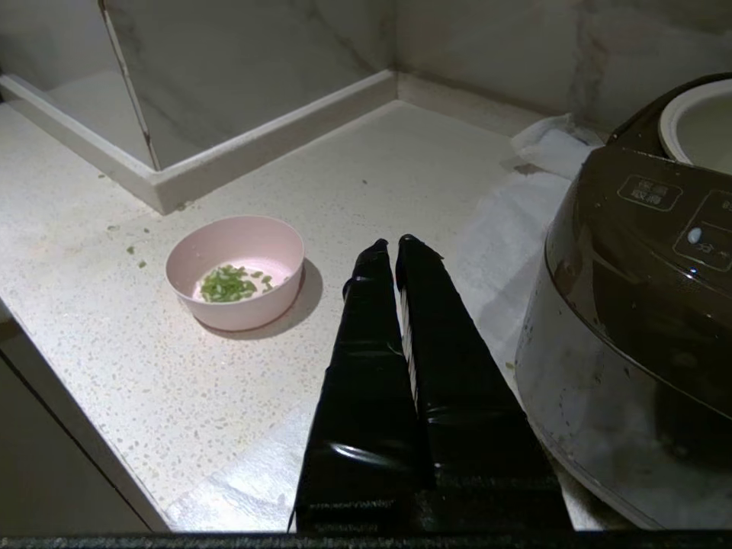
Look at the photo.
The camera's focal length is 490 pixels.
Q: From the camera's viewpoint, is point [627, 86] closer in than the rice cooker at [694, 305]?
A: No
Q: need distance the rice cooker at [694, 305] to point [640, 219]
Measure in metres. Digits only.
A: 0.042
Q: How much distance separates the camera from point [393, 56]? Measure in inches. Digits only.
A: 29.3
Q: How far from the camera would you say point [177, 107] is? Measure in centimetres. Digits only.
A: 51.4
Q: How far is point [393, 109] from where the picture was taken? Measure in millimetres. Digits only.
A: 733
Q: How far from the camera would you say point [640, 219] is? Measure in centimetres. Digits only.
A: 19.7
